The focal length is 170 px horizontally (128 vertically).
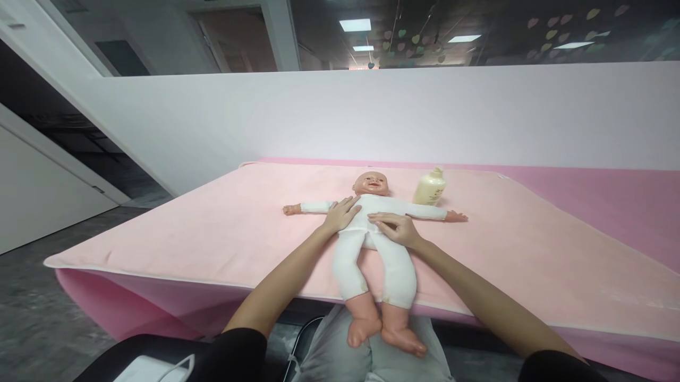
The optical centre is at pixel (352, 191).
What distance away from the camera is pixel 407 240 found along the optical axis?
0.320 m

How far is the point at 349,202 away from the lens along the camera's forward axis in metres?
0.472

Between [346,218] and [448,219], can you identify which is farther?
[448,219]

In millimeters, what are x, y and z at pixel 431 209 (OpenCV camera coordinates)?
(222, 66, 463)

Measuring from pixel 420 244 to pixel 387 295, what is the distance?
127mm

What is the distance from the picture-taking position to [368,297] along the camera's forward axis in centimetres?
26.1

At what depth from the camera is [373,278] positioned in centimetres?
31.4

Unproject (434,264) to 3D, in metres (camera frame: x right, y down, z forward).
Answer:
(0.155, 0.182, 0.315)

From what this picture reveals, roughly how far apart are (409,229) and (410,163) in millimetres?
666

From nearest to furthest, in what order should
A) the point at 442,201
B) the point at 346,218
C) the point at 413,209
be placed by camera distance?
the point at 346,218 → the point at 413,209 → the point at 442,201

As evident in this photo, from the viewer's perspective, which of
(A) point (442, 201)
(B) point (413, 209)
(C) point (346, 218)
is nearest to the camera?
(C) point (346, 218)

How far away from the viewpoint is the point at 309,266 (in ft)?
1.053

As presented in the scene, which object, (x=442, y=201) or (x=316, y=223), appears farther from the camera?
(x=442, y=201)

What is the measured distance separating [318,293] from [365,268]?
0.103m

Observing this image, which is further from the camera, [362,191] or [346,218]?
[362,191]

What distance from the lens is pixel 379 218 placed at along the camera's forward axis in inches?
14.13

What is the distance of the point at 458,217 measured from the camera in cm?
47.0

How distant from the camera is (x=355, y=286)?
27.2 centimetres

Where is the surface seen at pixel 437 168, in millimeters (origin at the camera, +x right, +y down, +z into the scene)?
(224, -81, 434)

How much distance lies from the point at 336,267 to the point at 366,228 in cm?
11.7

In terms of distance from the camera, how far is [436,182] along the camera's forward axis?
18.19 inches

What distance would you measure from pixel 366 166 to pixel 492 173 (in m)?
0.589

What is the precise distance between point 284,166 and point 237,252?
0.573 m
